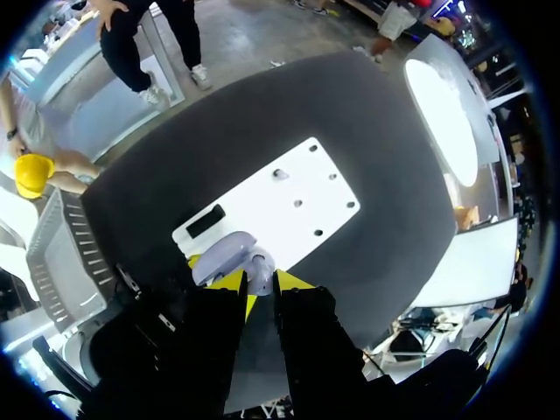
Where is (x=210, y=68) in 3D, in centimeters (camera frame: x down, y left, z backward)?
(-99.5, 42.5, -103.1)

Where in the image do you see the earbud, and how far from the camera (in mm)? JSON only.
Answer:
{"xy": [260, 263], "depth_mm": 108}

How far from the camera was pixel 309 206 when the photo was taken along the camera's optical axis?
29.5 centimetres

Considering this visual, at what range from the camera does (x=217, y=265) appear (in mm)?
101

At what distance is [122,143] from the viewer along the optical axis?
2.991ft

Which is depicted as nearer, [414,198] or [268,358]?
[268,358]

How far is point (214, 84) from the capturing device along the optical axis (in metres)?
1.033

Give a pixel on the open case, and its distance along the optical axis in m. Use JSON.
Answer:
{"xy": [223, 255], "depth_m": 0.103}

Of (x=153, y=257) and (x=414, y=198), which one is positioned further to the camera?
(x=414, y=198)

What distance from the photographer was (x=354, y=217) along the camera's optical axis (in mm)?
308

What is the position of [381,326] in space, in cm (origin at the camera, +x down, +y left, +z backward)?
(28.6, -26.5, -30.3)

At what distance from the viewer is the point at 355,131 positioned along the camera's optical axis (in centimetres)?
32.4

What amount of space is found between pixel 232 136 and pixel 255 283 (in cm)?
25.6

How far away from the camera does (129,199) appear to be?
0.859 ft

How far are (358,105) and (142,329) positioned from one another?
1.634 ft

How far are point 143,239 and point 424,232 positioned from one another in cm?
59.9

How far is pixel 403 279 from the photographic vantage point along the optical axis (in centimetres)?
31.7

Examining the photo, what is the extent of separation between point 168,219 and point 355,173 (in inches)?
13.31
